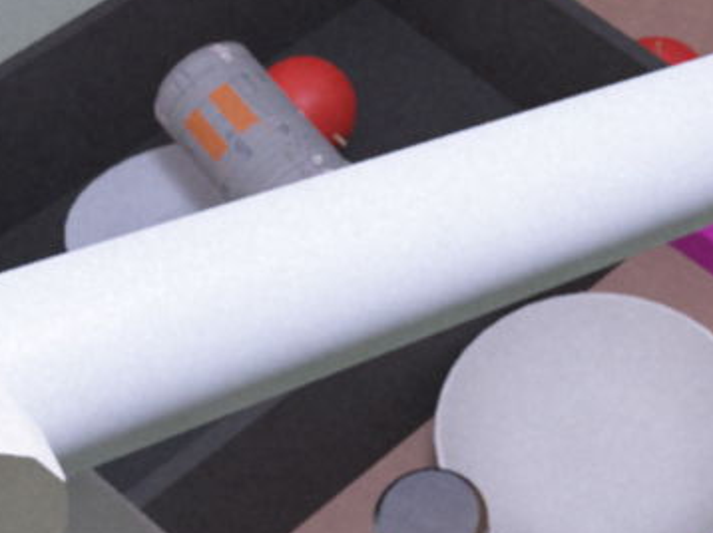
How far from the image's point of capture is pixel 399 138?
1.039 metres

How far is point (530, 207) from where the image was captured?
0.338 m

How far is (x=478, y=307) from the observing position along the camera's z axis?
1.120 feet

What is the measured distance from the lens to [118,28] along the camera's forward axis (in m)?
0.981

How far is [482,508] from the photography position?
2.384 ft

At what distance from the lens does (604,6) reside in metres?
1.097

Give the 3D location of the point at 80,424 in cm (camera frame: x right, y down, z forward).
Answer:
(-4.9, 2.8, 29.0)

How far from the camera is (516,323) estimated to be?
2.922 feet

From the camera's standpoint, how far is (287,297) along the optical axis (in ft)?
1.013

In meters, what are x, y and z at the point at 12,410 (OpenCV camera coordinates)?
(-0.058, 0.024, 0.275)

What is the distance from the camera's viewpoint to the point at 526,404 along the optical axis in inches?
35.39

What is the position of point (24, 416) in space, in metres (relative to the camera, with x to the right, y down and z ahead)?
(-0.057, 0.026, 0.280)
